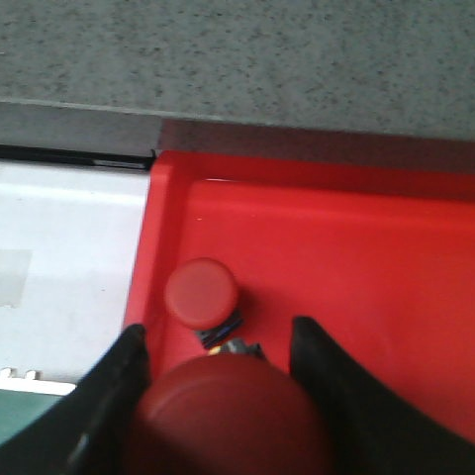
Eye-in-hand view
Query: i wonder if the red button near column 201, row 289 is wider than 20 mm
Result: yes
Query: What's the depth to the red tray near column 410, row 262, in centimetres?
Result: The depth is 32.8 cm.
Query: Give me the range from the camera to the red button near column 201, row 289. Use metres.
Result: 0.252 m from the camera.
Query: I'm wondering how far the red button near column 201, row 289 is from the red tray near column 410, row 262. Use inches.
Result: ~6.2 in
